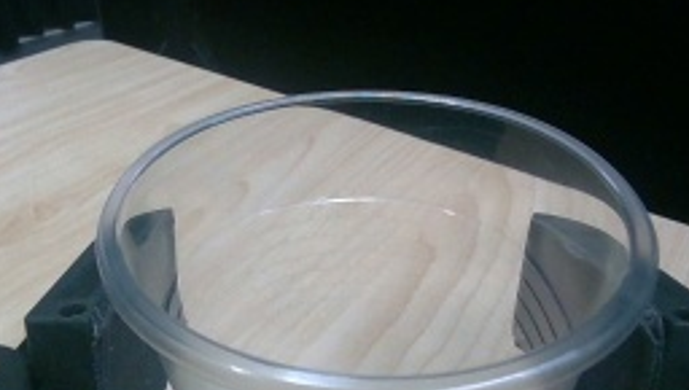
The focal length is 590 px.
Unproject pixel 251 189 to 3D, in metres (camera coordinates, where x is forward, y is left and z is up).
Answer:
(0.099, 0.016, 0.001)

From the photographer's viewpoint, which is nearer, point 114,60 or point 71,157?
point 71,157

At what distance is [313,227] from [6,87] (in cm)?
36.9

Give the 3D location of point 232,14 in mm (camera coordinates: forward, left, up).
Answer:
(1221, 234, 371)

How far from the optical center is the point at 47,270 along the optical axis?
0.777ft

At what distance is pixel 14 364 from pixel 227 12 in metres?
1.247

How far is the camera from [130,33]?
1.458m

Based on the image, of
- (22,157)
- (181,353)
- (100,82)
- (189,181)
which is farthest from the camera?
(100,82)

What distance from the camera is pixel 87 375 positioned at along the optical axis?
0.067m

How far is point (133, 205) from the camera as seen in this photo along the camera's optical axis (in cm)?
8.1

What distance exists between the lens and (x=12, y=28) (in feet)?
6.830

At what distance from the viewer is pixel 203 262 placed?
97 millimetres

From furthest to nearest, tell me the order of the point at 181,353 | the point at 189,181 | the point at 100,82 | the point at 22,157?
the point at 100,82
the point at 22,157
the point at 189,181
the point at 181,353

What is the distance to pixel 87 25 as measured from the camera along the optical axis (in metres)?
2.327

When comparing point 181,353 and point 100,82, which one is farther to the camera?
point 100,82

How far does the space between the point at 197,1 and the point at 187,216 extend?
1.311 meters

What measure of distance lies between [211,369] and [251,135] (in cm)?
4.7

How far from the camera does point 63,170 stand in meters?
0.306

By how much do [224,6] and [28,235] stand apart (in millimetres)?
1058

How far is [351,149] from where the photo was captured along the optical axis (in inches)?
4.02

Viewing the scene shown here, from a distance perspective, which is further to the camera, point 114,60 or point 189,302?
point 114,60

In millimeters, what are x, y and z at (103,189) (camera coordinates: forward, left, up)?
(293, 125, 3)

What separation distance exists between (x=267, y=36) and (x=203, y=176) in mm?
1103
